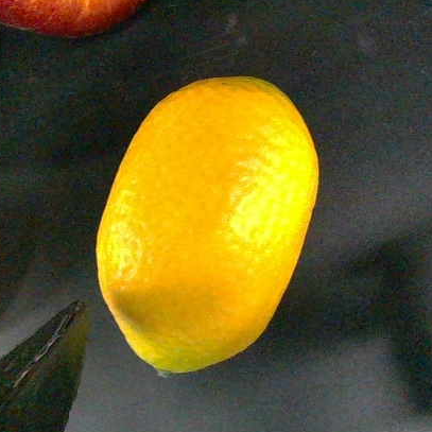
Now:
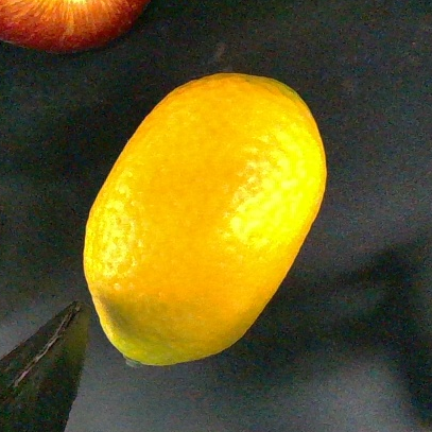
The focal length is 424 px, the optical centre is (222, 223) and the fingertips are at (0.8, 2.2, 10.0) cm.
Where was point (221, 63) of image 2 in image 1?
[233, 35]
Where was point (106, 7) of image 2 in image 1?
out of view
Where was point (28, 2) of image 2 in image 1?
out of view
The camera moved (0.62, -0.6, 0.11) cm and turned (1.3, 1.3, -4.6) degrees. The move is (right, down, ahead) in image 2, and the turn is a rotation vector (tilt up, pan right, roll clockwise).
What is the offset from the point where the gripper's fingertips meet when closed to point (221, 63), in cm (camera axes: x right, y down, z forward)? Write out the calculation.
In image 1: (233, 35)
Lens distortion: small
Corrected for the turn = (233, 35) rotated by (-1.3, -1.3, 4.6) degrees = (238, 48)
Shift in x = 238 - 221 = 17 px
Pixels from centre = 238 - 222 = 16 px
Depth = (focal length · move right - pixels from centre · move ahead) / shift = (424 · 0.62 - 16 · 0.11) / 17 = (262.88 - 1.76) / 17 = 261.12 / 17 = 15.4 cm
Right of the camera = (x - centre x) · depth / focal length = (221 - 222) · 15.4 / 424 = 0.0 cm
Down from the camera = (y - centre y) · depth / focal length = (63 - 223) · 15.4 / 424 = -5.8 cm
From the fingertips = (right, down, depth) - fingertips = (0.0, -5.8, 15.4) - (0.8, 2.2, 10.0) = (-0.8, -8.0, 5.4) cm
Would the fingertips close on that exact spot? no
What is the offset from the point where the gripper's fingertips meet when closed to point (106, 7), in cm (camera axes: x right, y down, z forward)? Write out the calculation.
In image 1: out of view, so can't triangulate
Depth ≈ 11.6 cm
Right of the camera = (x - centre x) · depth / focal length = (106 - 222) · 11.6 / 424 = -3.2 cm
Down from the camera = (y - centre y) · depth / focal length = (7 - 223) · 11.6 / 424 = -5.9 cm
From the fingertips = (right, down, depth) - fingertips = (-3.2, -5.9, 11.6) - (0.8, 2.2, 10.0) = (-4.0, -8.1, 1.6) cm
Would the fingertips close on that exact spot? no
